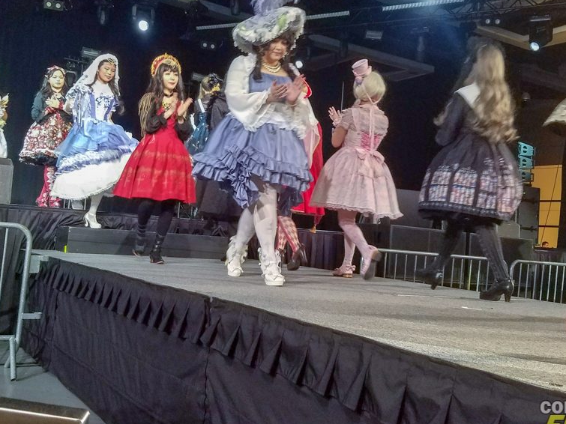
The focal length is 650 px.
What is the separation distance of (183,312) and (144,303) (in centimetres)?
40

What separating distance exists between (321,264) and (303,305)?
5.79 m

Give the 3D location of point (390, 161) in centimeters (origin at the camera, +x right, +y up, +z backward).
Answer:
(241, 114, -1452)

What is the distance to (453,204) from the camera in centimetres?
361

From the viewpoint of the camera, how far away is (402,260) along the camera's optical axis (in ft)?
26.8

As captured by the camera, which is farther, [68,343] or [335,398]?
[68,343]

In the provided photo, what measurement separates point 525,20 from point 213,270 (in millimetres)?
7102

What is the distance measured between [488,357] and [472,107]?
2.20 m

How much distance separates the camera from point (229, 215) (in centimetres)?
591

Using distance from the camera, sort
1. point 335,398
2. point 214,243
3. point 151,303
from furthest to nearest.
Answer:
point 214,243 > point 151,303 > point 335,398

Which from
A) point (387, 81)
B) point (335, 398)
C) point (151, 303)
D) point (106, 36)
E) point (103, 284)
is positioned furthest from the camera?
point (387, 81)

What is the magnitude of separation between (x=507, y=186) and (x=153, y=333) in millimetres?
2076

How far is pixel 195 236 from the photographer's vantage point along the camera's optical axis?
6.79 m

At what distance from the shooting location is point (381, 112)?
541 cm

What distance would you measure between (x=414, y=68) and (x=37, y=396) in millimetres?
11621

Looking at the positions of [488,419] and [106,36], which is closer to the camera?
[488,419]

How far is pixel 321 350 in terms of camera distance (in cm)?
208

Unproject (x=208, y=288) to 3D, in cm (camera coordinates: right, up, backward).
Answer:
(-36, -36, -311)

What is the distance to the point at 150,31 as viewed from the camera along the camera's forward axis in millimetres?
11992

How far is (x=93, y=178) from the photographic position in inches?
248

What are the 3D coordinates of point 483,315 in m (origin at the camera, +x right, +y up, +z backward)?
(0.94, -0.48, -3.07)

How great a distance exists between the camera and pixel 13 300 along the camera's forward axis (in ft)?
19.6

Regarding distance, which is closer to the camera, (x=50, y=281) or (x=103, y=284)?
(x=103, y=284)
